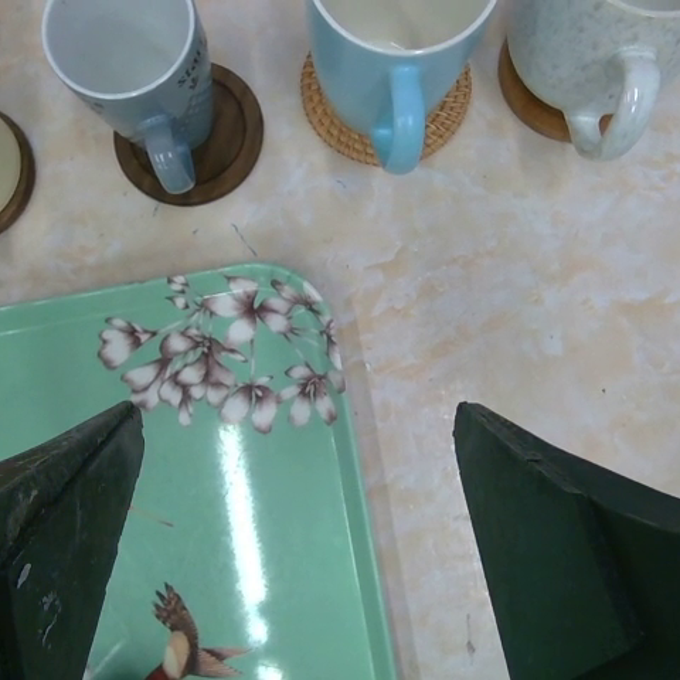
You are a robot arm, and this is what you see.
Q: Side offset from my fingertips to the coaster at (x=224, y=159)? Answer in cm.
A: 4.8 centimetres left, more or less.
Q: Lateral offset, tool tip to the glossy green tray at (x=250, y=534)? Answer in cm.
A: Roughly 3.2 centimetres left.
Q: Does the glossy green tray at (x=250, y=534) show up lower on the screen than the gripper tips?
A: Yes.
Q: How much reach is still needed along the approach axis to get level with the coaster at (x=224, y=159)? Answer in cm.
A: I'd say 21.1 centimetres.
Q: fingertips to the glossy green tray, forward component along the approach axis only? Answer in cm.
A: The glossy green tray is 3.6 centimetres ahead.
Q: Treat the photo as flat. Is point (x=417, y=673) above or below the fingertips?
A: In the photo, point (x=417, y=673) is below the fingertips.
